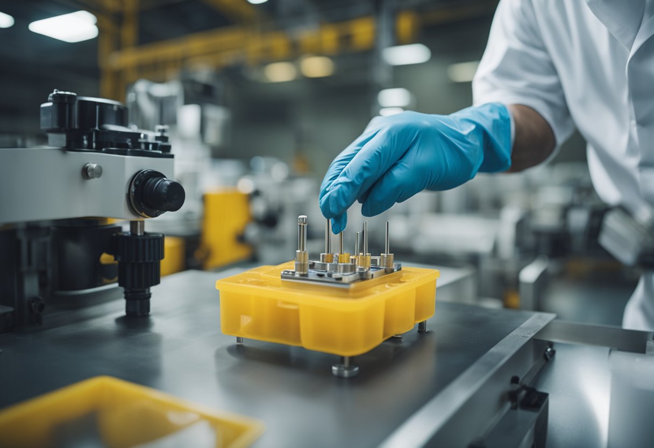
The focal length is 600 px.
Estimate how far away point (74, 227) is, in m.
0.69
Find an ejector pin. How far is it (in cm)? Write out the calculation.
Pixel: (301, 247)
Endpoints: (301, 274), (302, 215)
Span in the image = √((302 - 301)² + (274 - 215)²) = 59 px
True span ≈ 5.5 cm
Depth = focal length × true span / span in the image = 600 × 5.5 / 59 = 55.9 cm
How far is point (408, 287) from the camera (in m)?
0.57
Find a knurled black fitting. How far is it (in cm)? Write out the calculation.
Pixel: (138, 268)
Endpoints: (137, 315), (139, 235)
Span in the image = √((139 - 137)² + (315 - 235)²) = 80 px
True span ≈ 9.0 cm
Depth = focal length × true span / span in the image = 600 × 9.0 / 80 = 67.5 cm
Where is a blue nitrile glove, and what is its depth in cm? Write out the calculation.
Pixel: (414, 158)
Endpoints: (320, 194), (509, 124)
Span in the image = √((509 - 320)² + (194 - 124)²) = 202 px
True span ≈ 23.8 cm
Depth = focal length × true span / span in the image = 600 × 23.8 / 202 = 70.7 cm
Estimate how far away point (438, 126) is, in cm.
73.2
